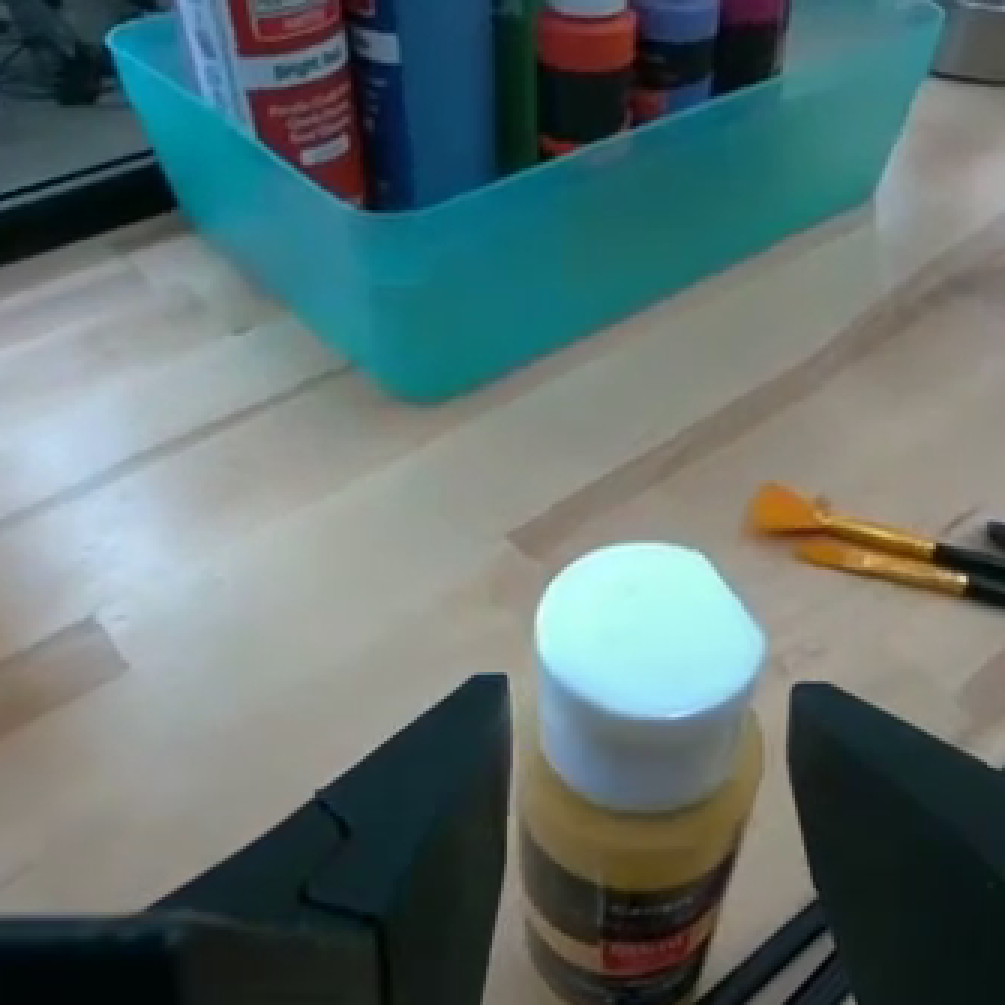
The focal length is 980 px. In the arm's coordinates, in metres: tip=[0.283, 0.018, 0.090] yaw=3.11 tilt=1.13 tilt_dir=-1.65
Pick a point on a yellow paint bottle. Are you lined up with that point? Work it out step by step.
Yellow paint bottle: pixel (634, 787)
Spot straight below the gripper: (629, 805)
Error right in the picture ≈ 0.001 m
Error up in the picture ≈ 0.003 m
Picture right, in the arm's axes = (cos(yaw), sin(yaw)) = (cos(3.11), sin(3.11)) = (-1.000, 0.032)
Picture up, in the arm's axes = (-sin(yaw), cos(yaw)) = (-0.032, -1.000)
Move = error right × picture right + error up × picture up = 0.001 × (-1.000, 0.032) + 0.003 × (-0.032, -1.000) = (-0.001, -0.003) m
Target = tip + move = (0.283, 0.018) + (-0.001, -0.003) = (0.282, 0.015) m
Distance to move = √((-0.001)² + (-0.003)²) = 0.003 m
Lined up (within 0.02 m)? 0.003 < 0.02, so yes
